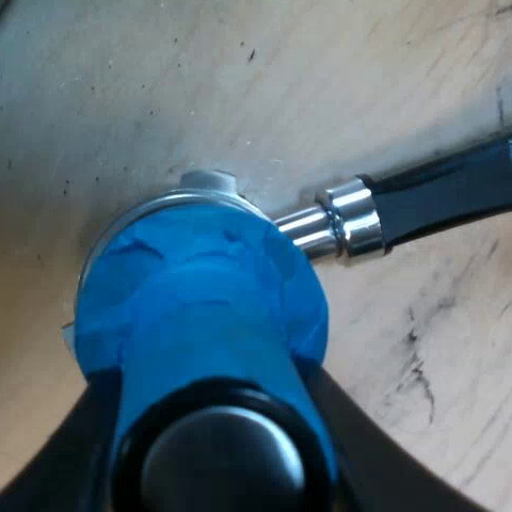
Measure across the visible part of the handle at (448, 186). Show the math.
Actual size: about 1.9 cm
Opposite edges: (441, 160), (459, 223)
Size in the image = sqrt((459 - 441)^2 + (223 - 160)^2) = 66 px
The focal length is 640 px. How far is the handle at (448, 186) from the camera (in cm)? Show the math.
Depth = focal length * actual size / size in the image = 640 * 1.9 / 66 = 18.4 cm
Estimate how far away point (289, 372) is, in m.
0.09
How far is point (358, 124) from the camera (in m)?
0.21
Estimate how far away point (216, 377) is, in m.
0.08
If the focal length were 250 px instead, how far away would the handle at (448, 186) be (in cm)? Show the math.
Depth = focal length * actual size / size in the image = 250 * 1.9 / 66 = 7.2 cm
